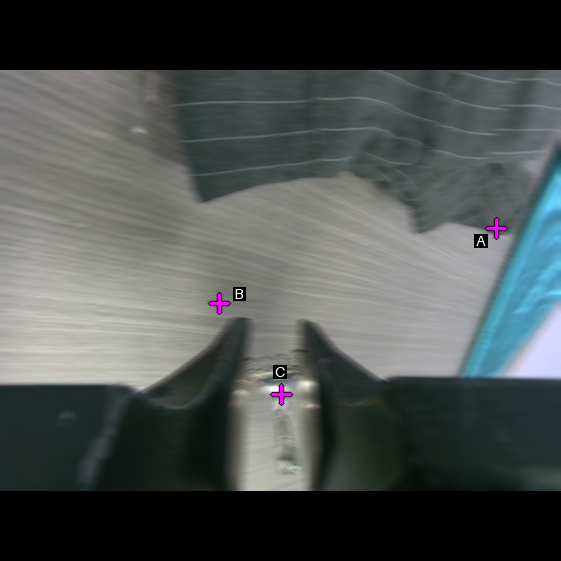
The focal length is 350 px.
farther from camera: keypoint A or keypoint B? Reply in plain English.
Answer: Between keypoint A and keypoint B, the object deeper in the scene is keypoint A.
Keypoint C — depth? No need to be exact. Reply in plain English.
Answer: The z-distance from the camera to keypoint C is 178 mm.
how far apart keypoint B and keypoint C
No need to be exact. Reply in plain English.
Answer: The segment joining keypoint B and keypoint C has a length of 67 mm.
